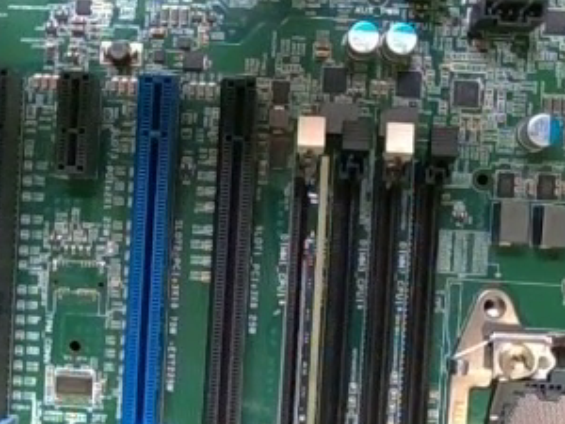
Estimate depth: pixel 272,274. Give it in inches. 7.5in, roughly.
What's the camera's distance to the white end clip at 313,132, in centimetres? Close to 17.4cm.
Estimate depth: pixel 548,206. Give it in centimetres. The depth is 18.8cm.
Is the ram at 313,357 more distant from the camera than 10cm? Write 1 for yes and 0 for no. 1
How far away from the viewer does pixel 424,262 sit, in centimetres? Roughly 19.1cm.
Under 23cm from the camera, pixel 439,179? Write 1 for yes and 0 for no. 1
